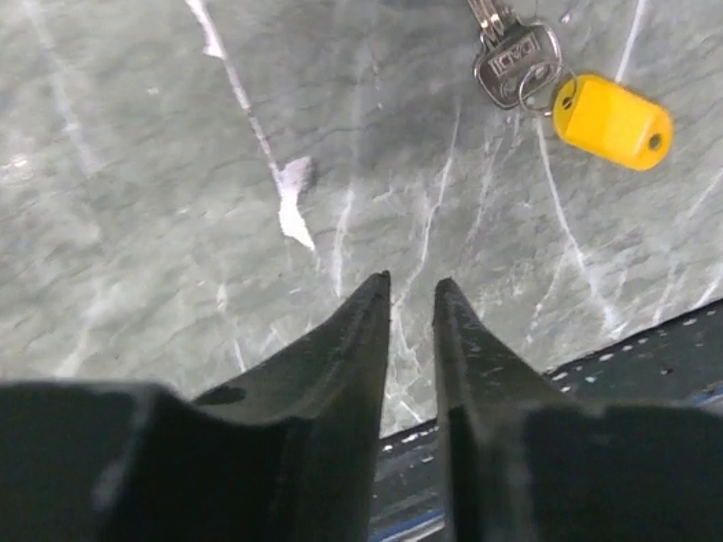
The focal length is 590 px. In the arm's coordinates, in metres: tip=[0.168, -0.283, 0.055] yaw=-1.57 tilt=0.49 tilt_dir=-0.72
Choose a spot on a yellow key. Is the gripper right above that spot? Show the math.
Yellow key: at (613, 124)
Spot straight below the gripper: (371, 207)
Error right in the picture ≈ 0.076 m
Error up in the picture ≈ 0.023 m
Picture right, in the arm's axes = (cos(yaw), sin(yaw)) = (cos(-1.57), sin(-1.57)) = (0.001, -1.000)
Picture up, in the arm's axes = (-sin(yaw), cos(yaw)) = (1.000, 0.001)
Move = error right × picture right + error up × picture up = 0.076 × (0.001, -1.000) + 0.023 × (1.000, 0.001) = (0.023, -0.076) m
New position = tip + move = (0.168, -0.283) + (0.023, -0.076) = (0.191, -0.359) m
Length of the move = √(0.023² + (-0.076)²) = 0.079 m
Lined up (within 0.02 m)? 0.079 ≥ 0.02, so no
